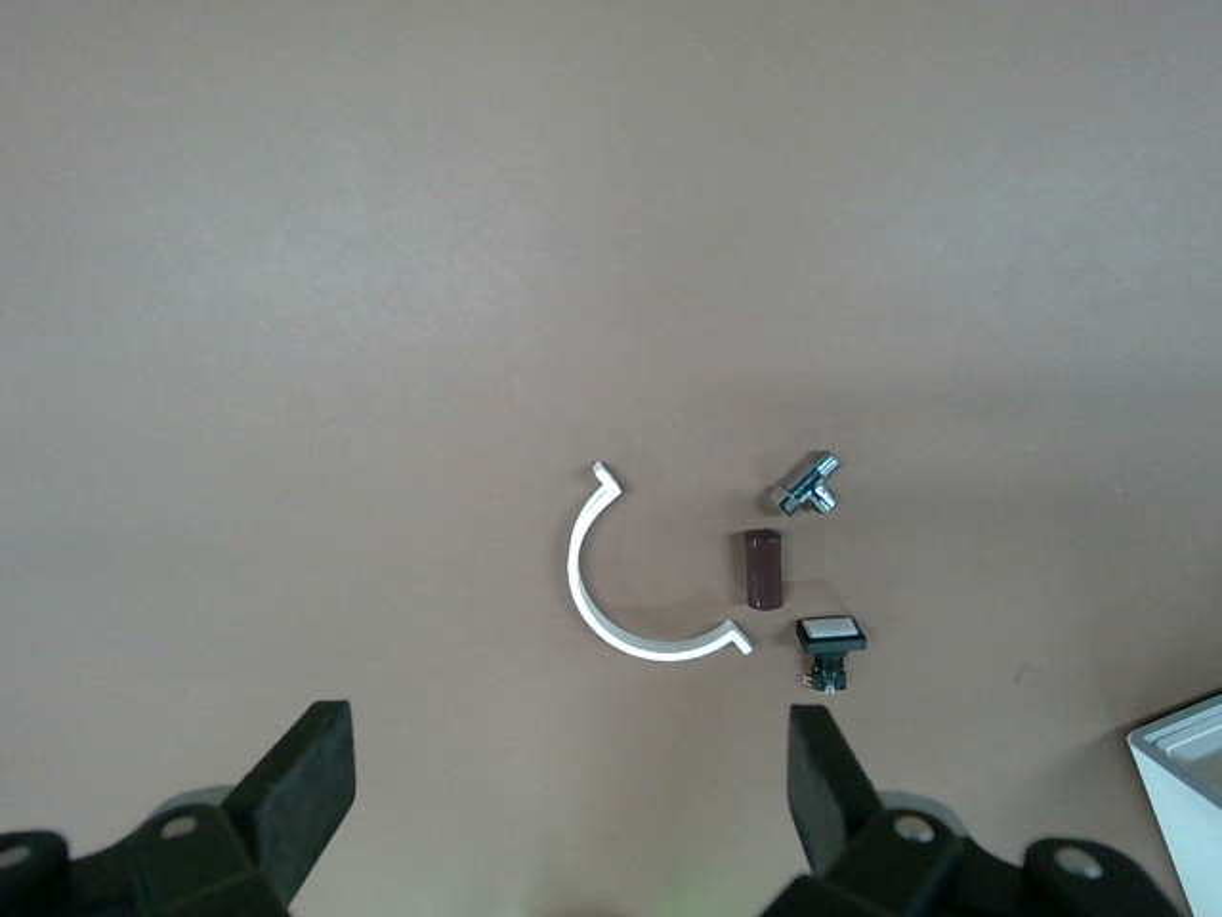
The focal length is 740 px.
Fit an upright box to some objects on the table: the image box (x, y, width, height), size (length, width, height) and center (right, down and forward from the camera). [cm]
1. white curved plastic piece: [567, 462, 185, 199]; [19.8, 9.2, 2.1]; [2.0, 10.6, 61.0] cm
2. dark brown cylinder: [745, 529, 38, 82]; [6.2, 2.7, 2.6]; [12.3, 8.9, 60.4] cm

